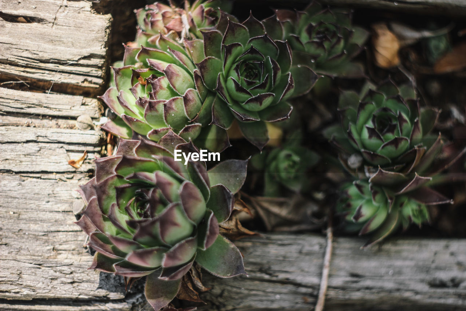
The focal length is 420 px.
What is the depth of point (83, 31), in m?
0.25
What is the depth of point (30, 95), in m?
0.25
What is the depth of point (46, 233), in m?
0.24
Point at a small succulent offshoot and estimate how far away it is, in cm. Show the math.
Location: (285, 167)
Endpoints: (264, 182), (311, 150)
Size in the image = sqrt((311 - 264)^2 + (182 - 150)^2) = 57 px
Physical size: about 3.7 cm
Distance = focal length * physical size / size in the image = 420 * 3.7 / 57 = 27.3 cm
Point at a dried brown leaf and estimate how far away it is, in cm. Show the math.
Location: (286, 213)
Endpoints: (243, 194), (321, 222)
Size in the image = sqrt((321 - 243)^2 + (222 - 194)^2) = 83 px
Physical size: about 5.6 cm
Distance = focal length * physical size / size in the image = 420 * 5.6 / 83 = 28.3 cm
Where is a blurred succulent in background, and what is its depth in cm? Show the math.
Location: (247, 76)
Endpoints: (220, 17), (268, 139)
Size in the image = sqrt((268 - 220)^2 + (139 - 17)^2) = 131 px
Physical size: about 6.9 cm
Distance = focal length * physical size / size in the image = 420 * 6.9 / 131 = 22.1 cm
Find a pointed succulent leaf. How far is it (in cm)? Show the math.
Location: (221, 259)
Endpoints: (197, 251), (244, 266)
Size in the image = sqrt((244 - 197)^2 + (266 - 251)^2) = 49 px
Physical size: about 2.4 cm
Distance = focal length * physical size / size in the image = 420 * 2.4 / 49 = 20.6 cm
